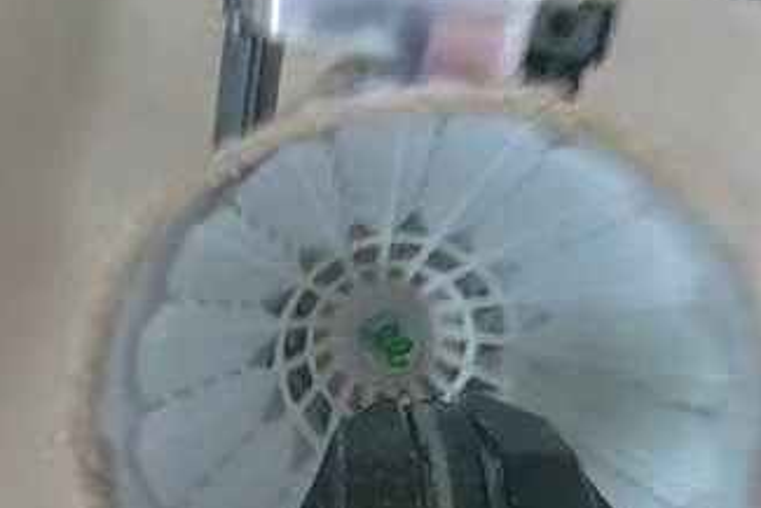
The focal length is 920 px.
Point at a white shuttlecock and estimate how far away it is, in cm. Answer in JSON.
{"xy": [403, 254], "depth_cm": 12.4}
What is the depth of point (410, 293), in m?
0.128
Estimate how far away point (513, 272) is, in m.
0.122
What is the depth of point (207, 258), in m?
0.113
